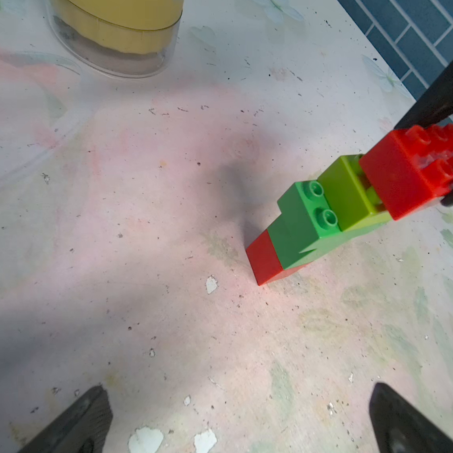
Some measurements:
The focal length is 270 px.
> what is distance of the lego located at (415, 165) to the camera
Looks like 99 millimetres.
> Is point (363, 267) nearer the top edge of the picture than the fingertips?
Yes.
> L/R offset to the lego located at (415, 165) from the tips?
Around 65 millimetres right.
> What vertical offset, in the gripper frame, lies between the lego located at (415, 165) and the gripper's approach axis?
Shift 65 millimetres up to line up.
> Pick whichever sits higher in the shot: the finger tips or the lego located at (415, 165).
In the shot, the lego located at (415, 165) appears higher than the finger tips.
